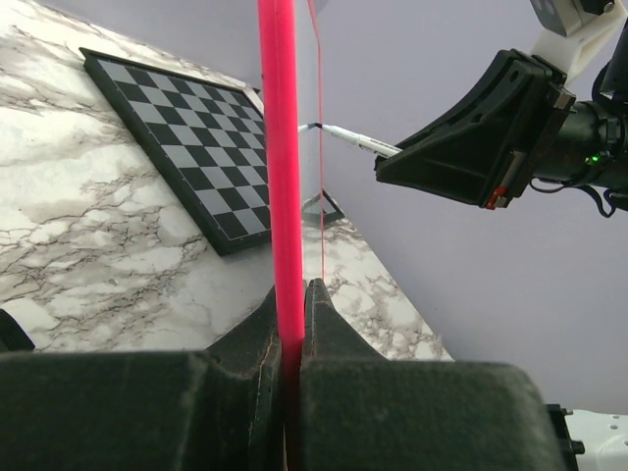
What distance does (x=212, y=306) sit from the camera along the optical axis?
370 mm

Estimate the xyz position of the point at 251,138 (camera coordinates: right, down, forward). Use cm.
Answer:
(-10.5, -16.3, 61.9)

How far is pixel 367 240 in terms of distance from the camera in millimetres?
780

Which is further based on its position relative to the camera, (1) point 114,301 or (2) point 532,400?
(1) point 114,301

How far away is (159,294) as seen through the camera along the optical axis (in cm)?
33.6

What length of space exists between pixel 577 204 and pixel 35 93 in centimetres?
73.2

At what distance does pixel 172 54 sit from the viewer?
0.672 meters

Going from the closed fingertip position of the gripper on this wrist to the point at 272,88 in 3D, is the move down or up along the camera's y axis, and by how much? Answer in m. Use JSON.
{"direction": "up", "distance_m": 0.048}

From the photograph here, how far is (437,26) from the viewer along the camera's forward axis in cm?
67.8

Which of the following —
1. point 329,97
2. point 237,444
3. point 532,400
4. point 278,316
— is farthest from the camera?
point 329,97

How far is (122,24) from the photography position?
23.02 inches

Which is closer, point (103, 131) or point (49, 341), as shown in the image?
point (49, 341)

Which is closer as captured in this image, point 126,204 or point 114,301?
point 114,301

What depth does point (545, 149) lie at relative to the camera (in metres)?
0.254

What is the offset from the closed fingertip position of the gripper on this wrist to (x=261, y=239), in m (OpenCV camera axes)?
(-0.060, -0.019, 0.313)

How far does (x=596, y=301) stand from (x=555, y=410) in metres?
0.298

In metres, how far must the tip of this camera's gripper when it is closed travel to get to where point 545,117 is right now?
0.205

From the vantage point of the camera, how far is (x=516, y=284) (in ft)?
2.129

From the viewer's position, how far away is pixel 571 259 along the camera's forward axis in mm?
606

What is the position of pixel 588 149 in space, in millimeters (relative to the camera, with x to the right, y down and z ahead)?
(188, -63, 263)

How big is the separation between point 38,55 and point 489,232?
0.685m

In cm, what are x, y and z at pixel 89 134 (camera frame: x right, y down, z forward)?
(-24.1, -11.2, 40.4)

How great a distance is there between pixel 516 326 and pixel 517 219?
183 millimetres

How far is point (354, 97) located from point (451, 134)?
0.541 metres

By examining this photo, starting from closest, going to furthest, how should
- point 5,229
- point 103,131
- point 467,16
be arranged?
point 5,229 < point 103,131 < point 467,16

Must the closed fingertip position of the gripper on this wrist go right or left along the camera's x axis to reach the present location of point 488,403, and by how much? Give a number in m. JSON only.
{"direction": "right", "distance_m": 0.020}

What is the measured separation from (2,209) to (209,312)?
7.13 inches
